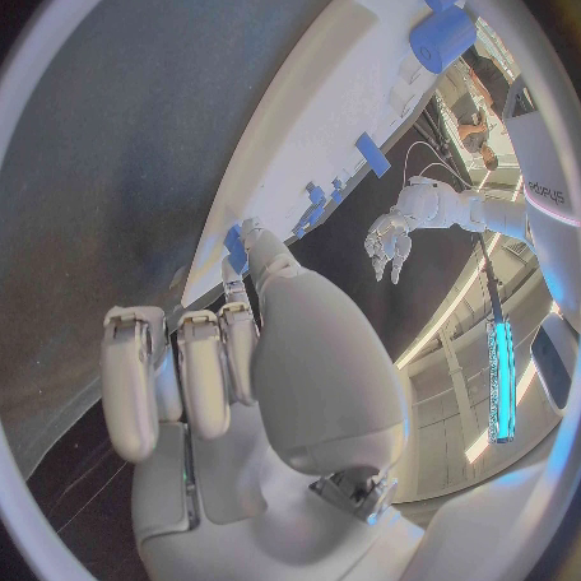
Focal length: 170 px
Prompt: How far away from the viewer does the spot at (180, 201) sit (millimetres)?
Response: around 66 millimetres

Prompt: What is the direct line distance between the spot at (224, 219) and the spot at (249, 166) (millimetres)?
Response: around 36 millimetres

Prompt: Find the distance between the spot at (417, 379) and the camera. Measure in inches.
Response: around 92.1 inches

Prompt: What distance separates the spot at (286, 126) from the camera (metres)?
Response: around 0.062 metres

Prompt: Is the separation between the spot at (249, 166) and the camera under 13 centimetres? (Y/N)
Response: Y

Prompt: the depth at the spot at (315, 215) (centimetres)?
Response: around 28.4 centimetres

